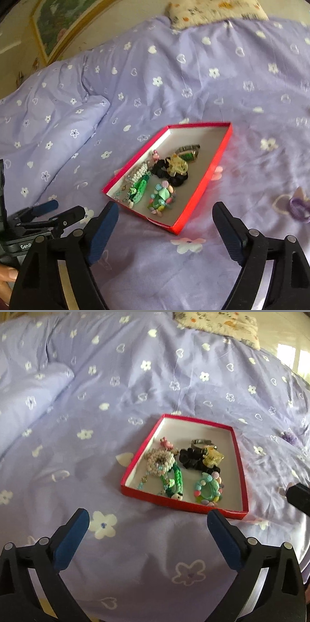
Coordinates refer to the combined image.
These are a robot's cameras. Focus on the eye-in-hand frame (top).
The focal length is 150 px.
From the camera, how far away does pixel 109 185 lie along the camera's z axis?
0.334 metres

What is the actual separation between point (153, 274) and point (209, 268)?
63 mm

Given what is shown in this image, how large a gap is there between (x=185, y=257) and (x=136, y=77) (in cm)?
68.8

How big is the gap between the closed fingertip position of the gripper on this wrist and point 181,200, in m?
0.120

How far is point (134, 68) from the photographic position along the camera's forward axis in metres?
0.595

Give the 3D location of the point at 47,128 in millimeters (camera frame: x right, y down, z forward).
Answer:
(-601, -153, 644)

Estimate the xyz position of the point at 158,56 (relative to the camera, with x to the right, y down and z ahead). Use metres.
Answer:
(0.009, -0.418, 0.522)

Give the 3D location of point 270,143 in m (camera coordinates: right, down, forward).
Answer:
(0.245, -0.029, 0.241)

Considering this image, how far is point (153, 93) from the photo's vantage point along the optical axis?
59.8 centimetres

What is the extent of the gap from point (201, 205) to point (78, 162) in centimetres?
51.0

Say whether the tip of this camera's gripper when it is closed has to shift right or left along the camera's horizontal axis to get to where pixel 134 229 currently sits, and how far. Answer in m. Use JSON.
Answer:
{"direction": "left", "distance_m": 0.041}

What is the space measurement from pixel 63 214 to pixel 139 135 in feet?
1.304

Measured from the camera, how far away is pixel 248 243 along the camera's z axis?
0.058 meters

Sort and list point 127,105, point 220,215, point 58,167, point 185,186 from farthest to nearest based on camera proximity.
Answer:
point 127,105 > point 58,167 > point 185,186 > point 220,215

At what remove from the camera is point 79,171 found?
48.4 cm

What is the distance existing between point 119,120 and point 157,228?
1.897 feet

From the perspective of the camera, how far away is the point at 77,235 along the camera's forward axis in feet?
0.221

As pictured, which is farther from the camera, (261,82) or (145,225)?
(261,82)

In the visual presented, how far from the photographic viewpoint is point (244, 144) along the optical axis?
27.9 cm

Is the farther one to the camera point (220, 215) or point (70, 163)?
point (70, 163)

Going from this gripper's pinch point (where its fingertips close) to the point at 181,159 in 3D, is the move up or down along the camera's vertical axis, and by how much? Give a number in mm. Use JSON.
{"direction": "up", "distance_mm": 36}

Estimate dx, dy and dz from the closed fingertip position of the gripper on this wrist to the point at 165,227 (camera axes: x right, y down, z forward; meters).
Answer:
(0.003, 0.056, 0.056)

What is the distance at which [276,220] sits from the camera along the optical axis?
128 millimetres

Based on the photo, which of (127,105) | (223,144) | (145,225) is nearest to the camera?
(145,225)

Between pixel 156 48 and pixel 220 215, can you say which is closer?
pixel 220 215

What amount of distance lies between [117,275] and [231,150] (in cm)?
30.4

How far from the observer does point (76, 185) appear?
1.344 ft
